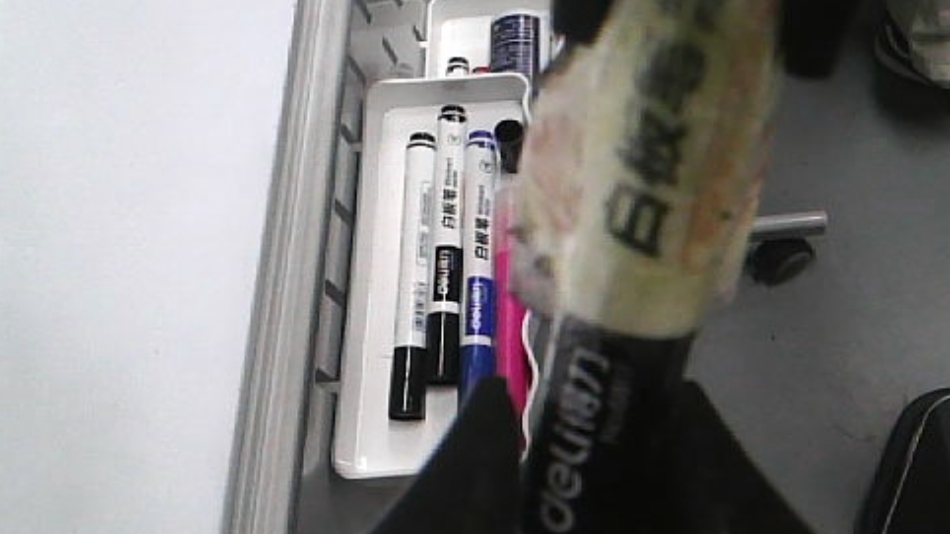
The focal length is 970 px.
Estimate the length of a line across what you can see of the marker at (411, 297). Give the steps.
Actual size ~ 14.1 cm
Opposite edges: (406, 419), (418, 133)
Size in pixels = sqrt((418 - 406)**2 + (419 - 133)**2) = 286 px
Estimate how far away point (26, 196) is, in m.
0.255
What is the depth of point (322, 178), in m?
0.311
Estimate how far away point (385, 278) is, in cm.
45.4
